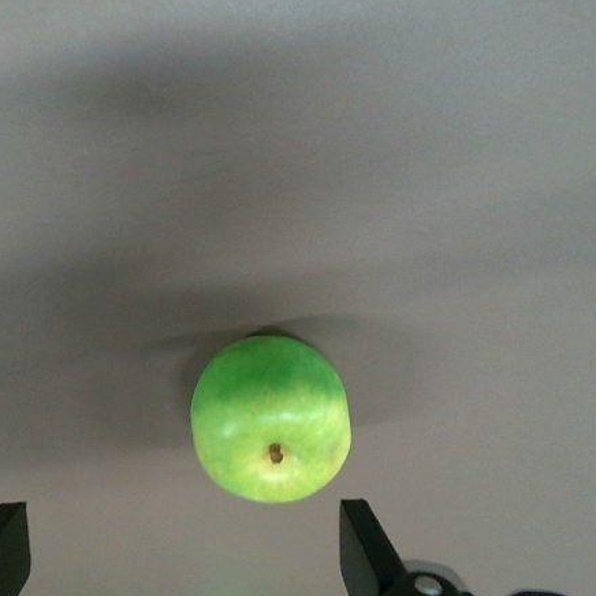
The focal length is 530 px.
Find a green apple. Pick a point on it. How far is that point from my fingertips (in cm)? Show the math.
Where the fingertips would meet: at (184, 510), depth ~ 16.4 cm
Green apple: at (272, 428), depth ~ 24.6 cm
Forward = object depth - fingertip depth = 24.6 - 16.4 = 8.2 cm
Right of the fingertips ~ 3.6 cm
Down from the fingertips ~ -0.8 cm
Straight-line distance = sqrt(forward**2 + right**2 + down**2) = sqrt(8.2**2 + 3.6**2 + (-0.8)**2) = 9.0 cm
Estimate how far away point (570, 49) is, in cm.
21.4
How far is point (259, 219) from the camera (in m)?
0.26
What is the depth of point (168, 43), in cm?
22.1
